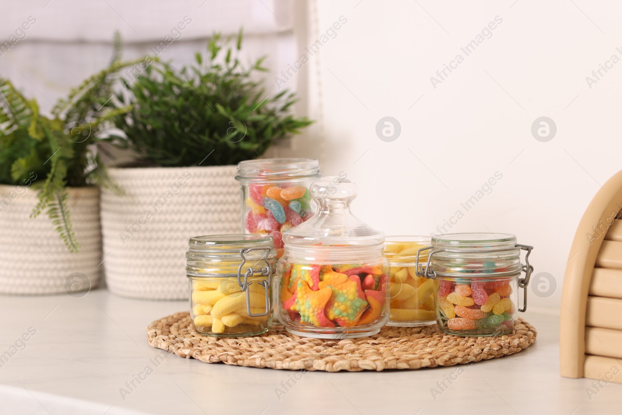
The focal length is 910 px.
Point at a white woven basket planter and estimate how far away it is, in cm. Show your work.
Location: (163, 225)
Opposite edges: (106, 282), (226, 165)
Span in pixels = sqrt((226 - 106)**2 + (282 - 165)**2) = 168 px
Real span ~ 20.0 cm
Distance from the camera = focal length * real span / span in pixels = 910 * 20.0 / 168 = 108.3 cm
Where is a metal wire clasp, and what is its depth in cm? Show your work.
Location: (250, 274)
Opposite edges: (253, 247), (257, 317)
Span in pixels = sqrt((257 - 253)**2 + (317 - 247)**2) = 70 px
Real span ~ 6.4 cm
Distance from the camera = focal length * real span / span in pixels = 910 * 6.4 / 70 = 83.2 cm
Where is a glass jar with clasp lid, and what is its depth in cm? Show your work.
Location: (476, 282)
Opposite edges: (448, 234), (506, 333)
Span in pixels = sqrt((506 - 448)**2 + (333 - 234)**2) = 115 px
Real span ~ 10.4 cm
Distance from the camera = focal length * real span / span in pixels = 910 * 10.4 / 115 = 82.3 cm
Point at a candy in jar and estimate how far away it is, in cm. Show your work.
Location: (333, 270)
Opposite edges: (333, 177), (333, 337)
Span in pixels = 337 - 177 = 160 px
Real span ~ 14.6 cm
Distance from the camera = focal length * real span / span in pixels = 910 * 14.6 / 160 = 83.0 cm
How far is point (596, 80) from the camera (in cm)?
92.7
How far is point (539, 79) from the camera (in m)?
0.965
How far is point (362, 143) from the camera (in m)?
1.105
